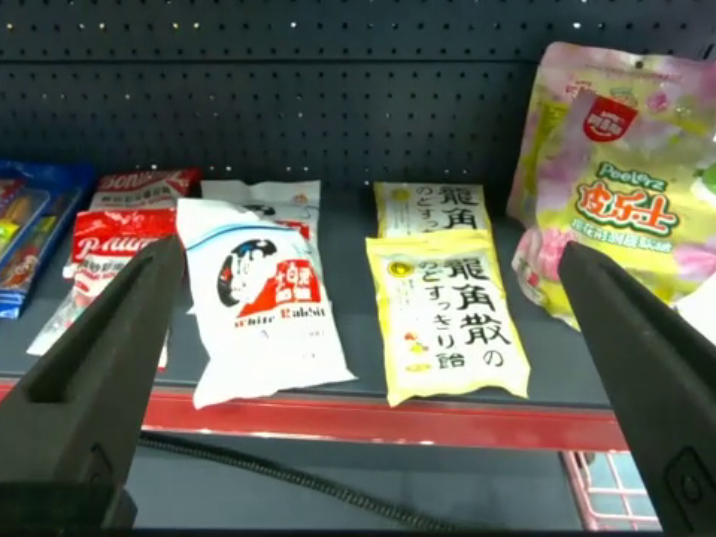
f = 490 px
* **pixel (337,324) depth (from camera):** 15.8 inches
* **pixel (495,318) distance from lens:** 15.3 inches
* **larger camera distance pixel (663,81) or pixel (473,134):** pixel (473,134)
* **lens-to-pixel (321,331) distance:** 14.4 inches
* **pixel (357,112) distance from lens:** 17.9 inches
